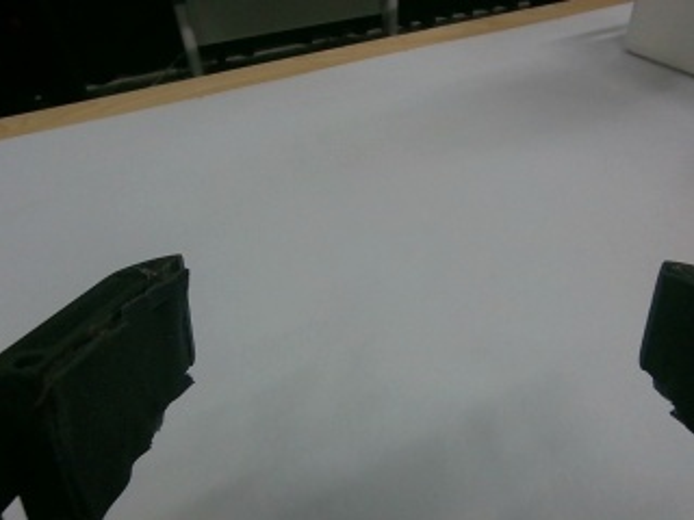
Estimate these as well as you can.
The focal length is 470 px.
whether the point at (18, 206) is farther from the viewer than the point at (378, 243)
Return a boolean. true
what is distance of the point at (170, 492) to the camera about 160 millimetres
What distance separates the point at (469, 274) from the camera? about 227 millimetres
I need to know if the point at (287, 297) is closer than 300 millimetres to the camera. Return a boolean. true
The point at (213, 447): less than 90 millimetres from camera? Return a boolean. false
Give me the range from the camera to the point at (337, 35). about 2177 millimetres
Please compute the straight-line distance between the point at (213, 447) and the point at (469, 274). about 136 millimetres
